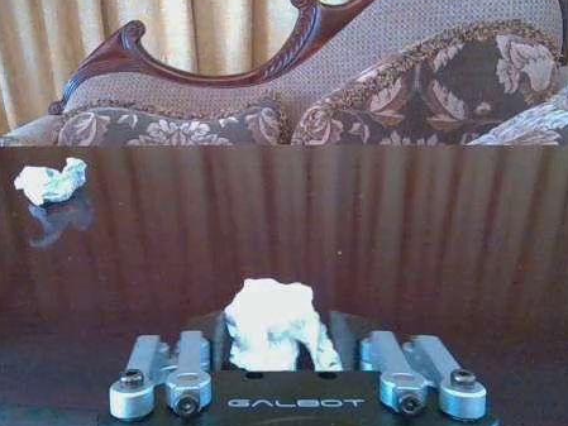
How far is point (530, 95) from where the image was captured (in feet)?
4.345

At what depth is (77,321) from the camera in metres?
0.248

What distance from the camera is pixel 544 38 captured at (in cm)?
134.2

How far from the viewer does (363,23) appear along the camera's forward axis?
1554 mm

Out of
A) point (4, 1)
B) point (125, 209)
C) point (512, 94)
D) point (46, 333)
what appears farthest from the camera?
point (4, 1)

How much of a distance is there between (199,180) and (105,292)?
0.573ft

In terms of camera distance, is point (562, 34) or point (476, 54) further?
point (562, 34)

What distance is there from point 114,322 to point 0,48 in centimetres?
238.3

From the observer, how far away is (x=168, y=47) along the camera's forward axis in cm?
213.8

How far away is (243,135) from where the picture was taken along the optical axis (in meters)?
1.468

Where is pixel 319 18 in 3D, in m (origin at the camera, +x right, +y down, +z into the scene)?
(0.112, -0.624, 1.589)

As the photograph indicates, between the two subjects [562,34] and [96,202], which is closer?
[96,202]

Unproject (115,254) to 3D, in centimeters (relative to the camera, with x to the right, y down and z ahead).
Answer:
(-10.7, 2.7, 30.9)

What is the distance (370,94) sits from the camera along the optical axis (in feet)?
4.574

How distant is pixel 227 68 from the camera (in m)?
2.187

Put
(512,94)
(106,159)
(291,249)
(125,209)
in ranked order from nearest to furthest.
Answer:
1. (291,249)
2. (125,209)
3. (106,159)
4. (512,94)

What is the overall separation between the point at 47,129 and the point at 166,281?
1.487 metres

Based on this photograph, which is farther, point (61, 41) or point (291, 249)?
point (61, 41)

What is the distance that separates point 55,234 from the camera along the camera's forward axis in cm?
33.7

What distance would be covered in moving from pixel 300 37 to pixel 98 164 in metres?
1.278

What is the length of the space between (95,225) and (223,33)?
6.411 ft

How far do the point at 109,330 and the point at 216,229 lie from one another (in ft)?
0.384

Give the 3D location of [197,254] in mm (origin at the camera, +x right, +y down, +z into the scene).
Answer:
(-54, 26, 309)
